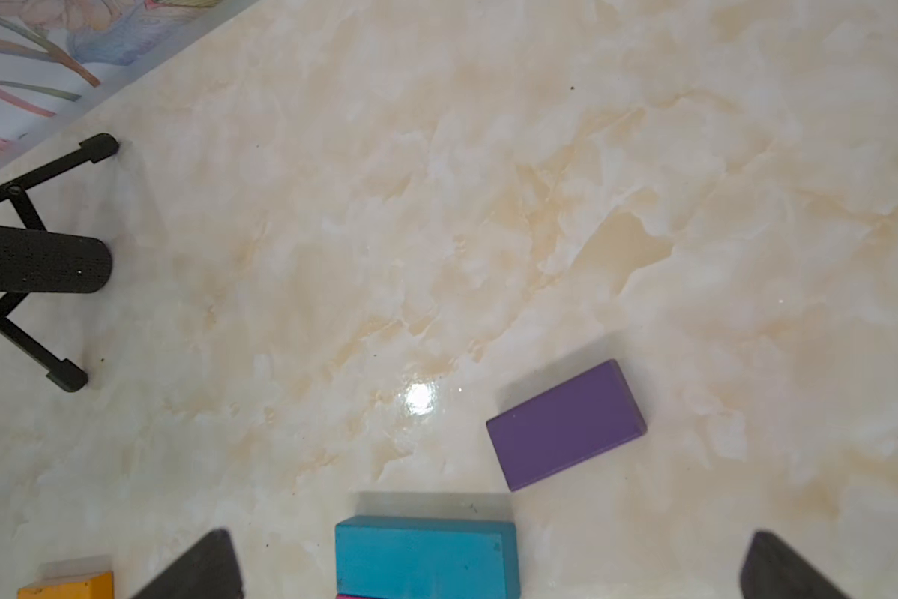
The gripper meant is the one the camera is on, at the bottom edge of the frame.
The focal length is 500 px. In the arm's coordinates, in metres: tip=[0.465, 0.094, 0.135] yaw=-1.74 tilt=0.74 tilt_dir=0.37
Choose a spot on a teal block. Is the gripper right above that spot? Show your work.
Teal block: pixel (427, 562)
Where the gripper would land: (628, 465)
Error right in the picture ≈ -0.086 m
Error up in the picture ≈ -0.043 m
Picture right, in the arm's axes = (cos(yaw), sin(yaw)) = (cos(-1.74), sin(-1.74)) = (-0.168, -0.986)
Picture up, in the arm's axes = (-sin(yaw), cos(yaw)) = (0.986, -0.168)
Move = error right × picture right + error up × picture up = -0.086 × (-0.168, -0.986) + (-0.043) × (0.986, -0.168) = (-0.028, 0.092) m
New position = tip + move = (0.465, 0.094) + (-0.028, 0.092) = (0.437, 0.186) m
Length of the move = √((-0.028)² + 0.092²) = 0.096 m
Lined up (within 0.02 m)? 0.096 ≥ 0.02, so no
